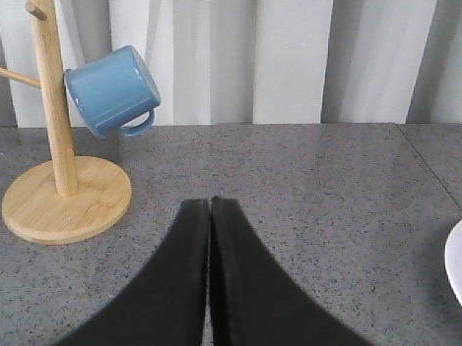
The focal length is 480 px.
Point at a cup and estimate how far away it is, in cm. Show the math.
Location: (113, 89)
Opposite edges: (80, 111), (153, 81)
Apparent size = sqrt((153 - 80)**2 + (111 - 81)**2) = 79 px
Physical size ~ 7.4 cm
Distance from the camera = focal length * physical size / apparent size = 480 * 7.4 / 79 = 45.0 cm
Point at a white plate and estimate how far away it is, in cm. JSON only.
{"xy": [461, 263], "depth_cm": 41.3}
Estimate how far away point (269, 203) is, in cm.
52.8
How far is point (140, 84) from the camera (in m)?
0.45
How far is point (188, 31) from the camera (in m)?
0.60
